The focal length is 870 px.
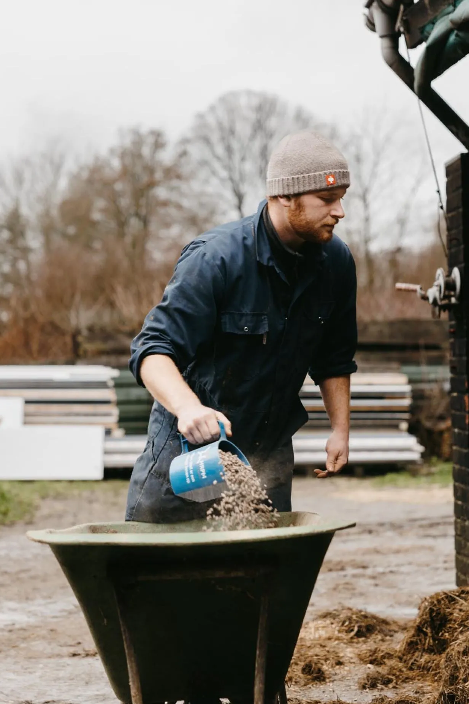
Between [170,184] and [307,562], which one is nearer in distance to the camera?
[307,562]

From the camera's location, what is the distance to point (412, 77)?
4781mm

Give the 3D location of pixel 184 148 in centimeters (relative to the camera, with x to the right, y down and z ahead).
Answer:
(-155, -637, 2741)

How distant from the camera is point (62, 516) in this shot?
27.8 feet

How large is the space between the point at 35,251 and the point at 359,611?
22.6 m

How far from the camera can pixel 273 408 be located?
2701 mm

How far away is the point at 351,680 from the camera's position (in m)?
3.70

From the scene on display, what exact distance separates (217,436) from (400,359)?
1068cm

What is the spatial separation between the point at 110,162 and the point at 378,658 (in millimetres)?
25058

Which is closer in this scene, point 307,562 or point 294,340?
point 307,562

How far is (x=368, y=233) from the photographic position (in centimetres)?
2441

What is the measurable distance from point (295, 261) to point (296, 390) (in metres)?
0.40

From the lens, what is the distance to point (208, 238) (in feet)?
8.80

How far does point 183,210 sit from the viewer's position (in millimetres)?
25514

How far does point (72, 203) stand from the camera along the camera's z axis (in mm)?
26597

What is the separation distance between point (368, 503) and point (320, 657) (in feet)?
17.5

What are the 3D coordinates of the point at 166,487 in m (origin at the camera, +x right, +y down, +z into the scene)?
(-0.20, 0.40, 2.58)

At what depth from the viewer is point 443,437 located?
1185 centimetres

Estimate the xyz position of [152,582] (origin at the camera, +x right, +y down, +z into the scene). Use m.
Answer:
(-0.19, 0.52, 1.99)

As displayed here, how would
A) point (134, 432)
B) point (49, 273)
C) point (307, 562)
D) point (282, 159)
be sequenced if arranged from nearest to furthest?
point (307, 562)
point (282, 159)
point (134, 432)
point (49, 273)

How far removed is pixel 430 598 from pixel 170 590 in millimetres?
2233

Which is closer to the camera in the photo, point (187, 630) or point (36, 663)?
point (187, 630)

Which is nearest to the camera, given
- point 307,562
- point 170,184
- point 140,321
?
point 307,562
